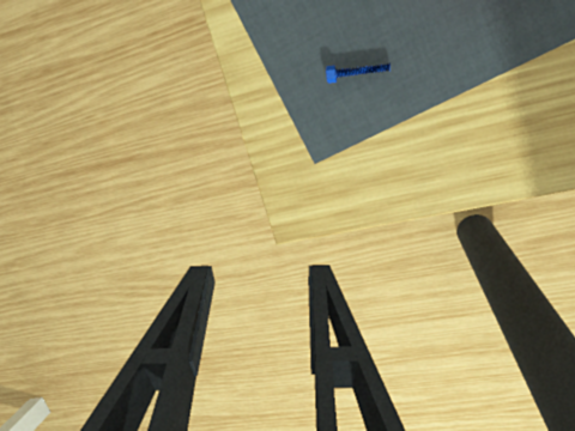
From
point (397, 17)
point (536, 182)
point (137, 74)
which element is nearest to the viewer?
point (397, 17)

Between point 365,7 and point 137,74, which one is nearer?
point 365,7

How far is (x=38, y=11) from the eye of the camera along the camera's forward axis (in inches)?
40.92

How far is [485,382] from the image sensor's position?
3.774 ft

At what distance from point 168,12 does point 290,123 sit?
0.765 meters

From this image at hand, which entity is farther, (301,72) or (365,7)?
(301,72)

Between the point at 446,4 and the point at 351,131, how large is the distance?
128 mm

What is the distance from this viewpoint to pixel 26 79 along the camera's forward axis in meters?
1.113

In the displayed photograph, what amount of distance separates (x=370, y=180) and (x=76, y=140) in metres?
1.026

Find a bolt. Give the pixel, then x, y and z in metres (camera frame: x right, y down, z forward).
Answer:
(355, 71), at (0.060, -0.126, 0.348)

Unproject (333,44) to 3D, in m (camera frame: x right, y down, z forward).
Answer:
(0.042, -0.151, 0.353)

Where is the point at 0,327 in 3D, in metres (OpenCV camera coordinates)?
(-1.015, 0.398, 1.477)

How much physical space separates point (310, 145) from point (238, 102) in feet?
0.264

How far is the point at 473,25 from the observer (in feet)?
1.067

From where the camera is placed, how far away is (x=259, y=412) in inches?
54.02

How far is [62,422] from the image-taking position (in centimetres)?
159.6

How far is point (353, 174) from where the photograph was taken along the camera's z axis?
390 millimetres

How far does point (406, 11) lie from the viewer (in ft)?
1.089
